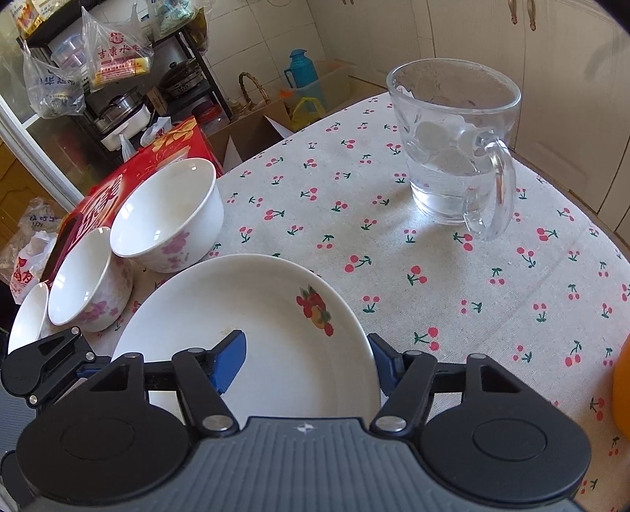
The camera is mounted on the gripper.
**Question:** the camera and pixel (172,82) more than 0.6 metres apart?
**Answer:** yes

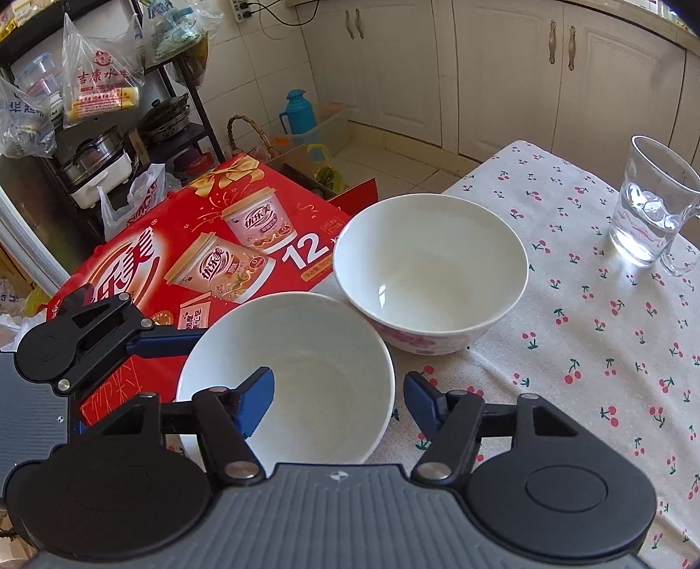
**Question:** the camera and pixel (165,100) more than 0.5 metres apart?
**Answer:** yes

